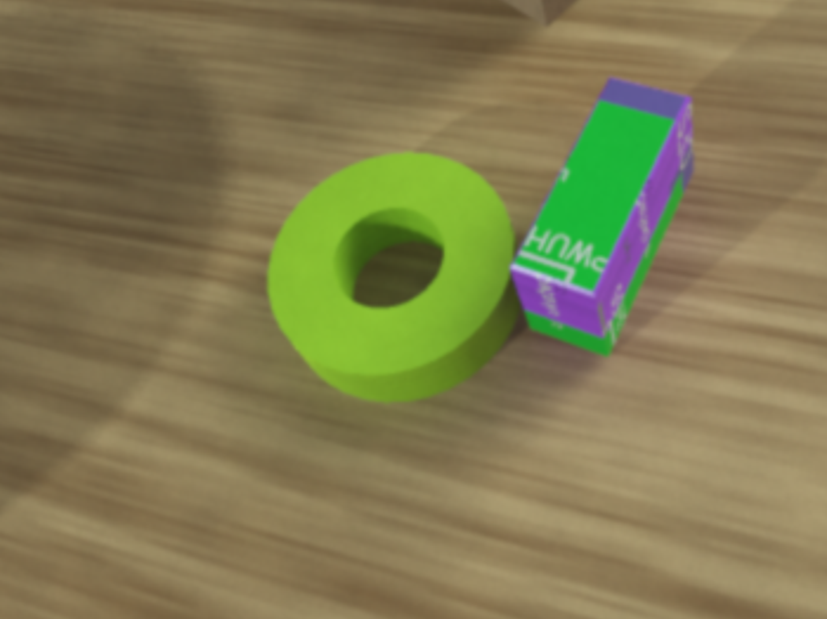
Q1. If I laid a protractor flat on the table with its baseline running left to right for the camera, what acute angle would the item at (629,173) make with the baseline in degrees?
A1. 61

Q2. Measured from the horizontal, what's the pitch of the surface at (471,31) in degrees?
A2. 0

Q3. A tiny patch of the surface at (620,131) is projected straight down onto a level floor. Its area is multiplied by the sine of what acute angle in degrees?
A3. 90

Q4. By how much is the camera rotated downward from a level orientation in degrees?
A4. 59

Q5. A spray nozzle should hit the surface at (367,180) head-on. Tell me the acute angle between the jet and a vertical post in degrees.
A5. 0

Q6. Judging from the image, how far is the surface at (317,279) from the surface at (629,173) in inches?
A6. 4

